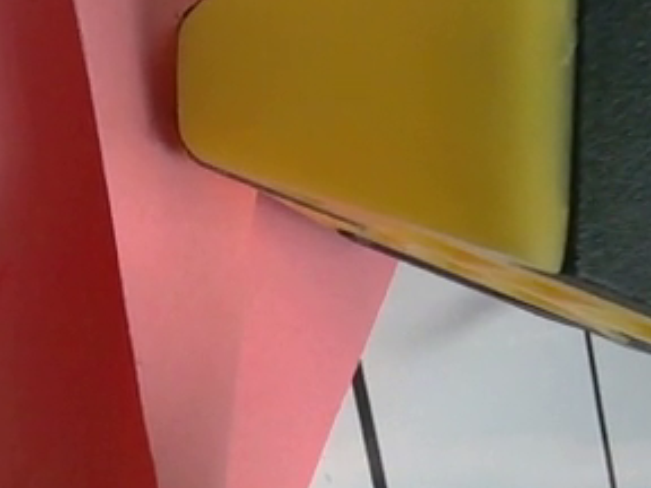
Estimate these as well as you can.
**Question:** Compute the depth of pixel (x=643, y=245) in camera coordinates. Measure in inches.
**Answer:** 3.0 inches

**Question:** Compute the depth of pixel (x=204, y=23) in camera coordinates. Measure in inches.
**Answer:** 3.4 inches

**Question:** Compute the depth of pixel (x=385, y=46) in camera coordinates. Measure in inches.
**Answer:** 3.1 inches

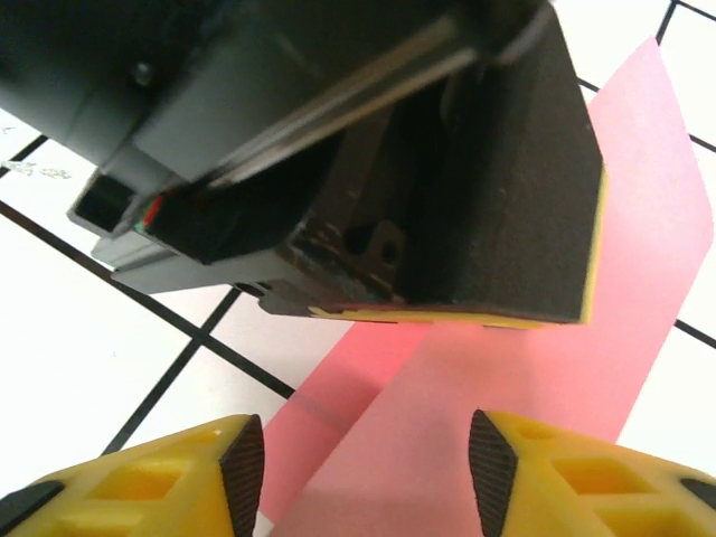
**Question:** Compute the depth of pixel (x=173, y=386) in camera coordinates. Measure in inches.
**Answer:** 5.5 inches

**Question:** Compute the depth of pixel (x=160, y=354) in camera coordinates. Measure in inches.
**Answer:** 5.7 inches

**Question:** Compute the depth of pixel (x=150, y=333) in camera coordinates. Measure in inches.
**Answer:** 5.8 inches

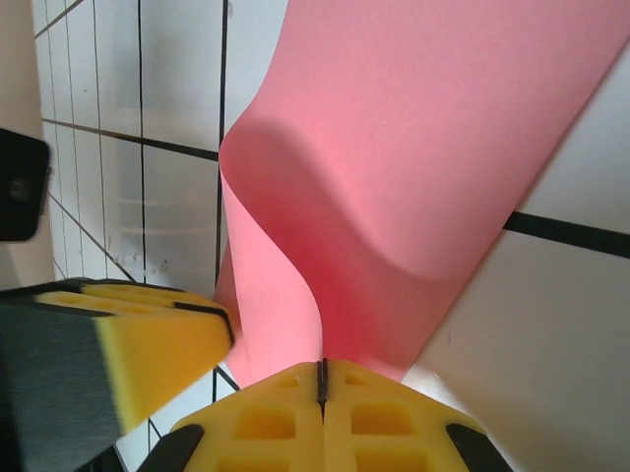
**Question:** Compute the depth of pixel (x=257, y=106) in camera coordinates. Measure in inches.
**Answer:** 5.5 inches

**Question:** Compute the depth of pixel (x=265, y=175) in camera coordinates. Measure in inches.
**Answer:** 5.3 inches

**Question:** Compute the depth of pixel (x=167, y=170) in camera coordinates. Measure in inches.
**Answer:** 8.2 inches

